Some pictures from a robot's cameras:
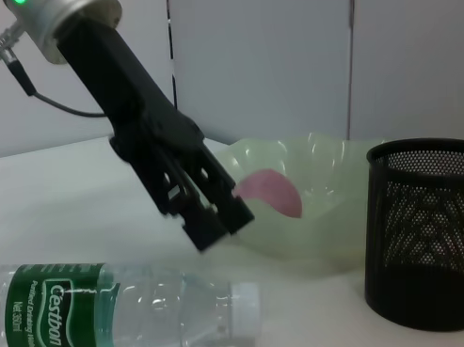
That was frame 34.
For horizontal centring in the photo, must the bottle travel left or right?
right
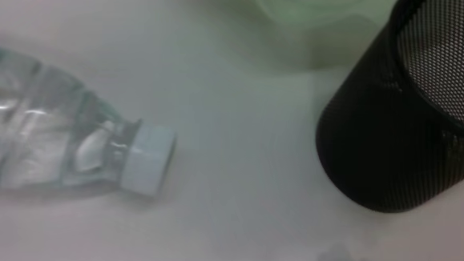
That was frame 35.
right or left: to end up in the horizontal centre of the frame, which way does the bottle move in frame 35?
right
